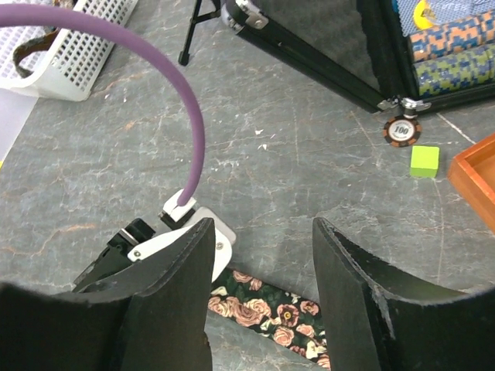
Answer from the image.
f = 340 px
so is the chip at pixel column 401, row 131 more than 660 millimeters from the fingertips in a straight line or what? Write 1 for yes and 0 for no.
0
Lateral alignment with the green cube at pixel column 424, row 165: which direction should the gripper move?
right
